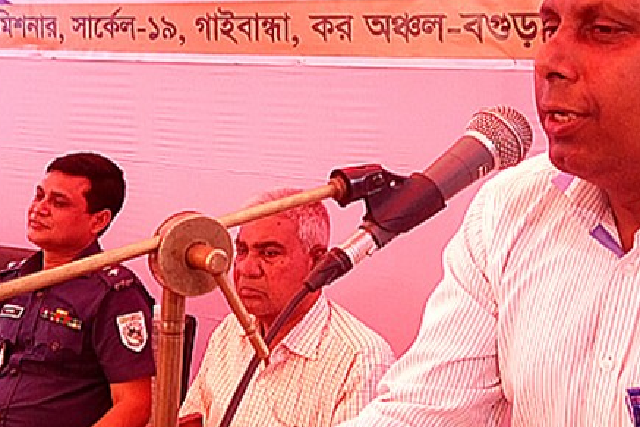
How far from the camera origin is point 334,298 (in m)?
3.65

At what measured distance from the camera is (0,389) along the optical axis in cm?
315

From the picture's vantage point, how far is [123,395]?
9.90 feet

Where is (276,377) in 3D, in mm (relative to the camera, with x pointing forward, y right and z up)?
(2800, -102, -379)

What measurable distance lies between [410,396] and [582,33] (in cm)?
53

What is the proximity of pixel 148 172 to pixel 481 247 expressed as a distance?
2.58m

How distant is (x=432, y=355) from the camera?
161 cm

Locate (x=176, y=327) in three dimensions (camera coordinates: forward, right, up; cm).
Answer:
(99, -12, -9)

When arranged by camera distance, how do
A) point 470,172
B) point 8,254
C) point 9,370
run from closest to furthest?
1. point 470,172
2. point 9,370
3. point 8,254

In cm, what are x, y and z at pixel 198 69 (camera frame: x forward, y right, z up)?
(388, -39, 46)

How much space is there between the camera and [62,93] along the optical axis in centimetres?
432

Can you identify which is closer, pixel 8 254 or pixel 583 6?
pixel 583 6

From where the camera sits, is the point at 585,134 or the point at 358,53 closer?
the point at 585,134

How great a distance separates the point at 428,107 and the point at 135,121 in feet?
4.03

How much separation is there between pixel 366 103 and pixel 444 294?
1.84 m

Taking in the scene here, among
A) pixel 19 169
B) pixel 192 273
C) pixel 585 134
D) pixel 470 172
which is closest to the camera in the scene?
pixel 192 273

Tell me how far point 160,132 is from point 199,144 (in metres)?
0.19

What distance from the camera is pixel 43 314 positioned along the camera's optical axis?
122 inches

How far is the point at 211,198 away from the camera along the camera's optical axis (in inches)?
154

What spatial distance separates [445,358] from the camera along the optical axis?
160cm

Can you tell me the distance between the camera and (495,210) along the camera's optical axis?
65.1 inches

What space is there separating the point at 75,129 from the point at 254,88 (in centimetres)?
89

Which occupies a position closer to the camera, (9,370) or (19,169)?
(9,370)
